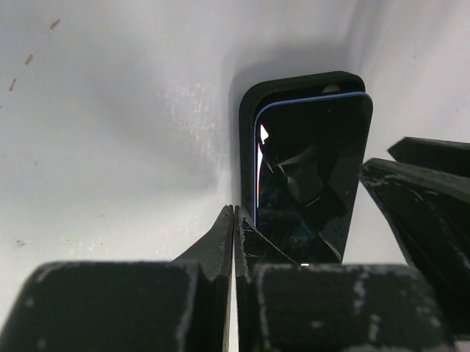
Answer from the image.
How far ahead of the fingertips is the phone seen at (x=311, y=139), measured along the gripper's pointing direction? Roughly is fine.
Looks like 3 centimetres.
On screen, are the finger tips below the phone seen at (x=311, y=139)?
Yes.
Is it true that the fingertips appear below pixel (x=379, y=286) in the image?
No.
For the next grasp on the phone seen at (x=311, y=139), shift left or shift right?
I'm going with right.
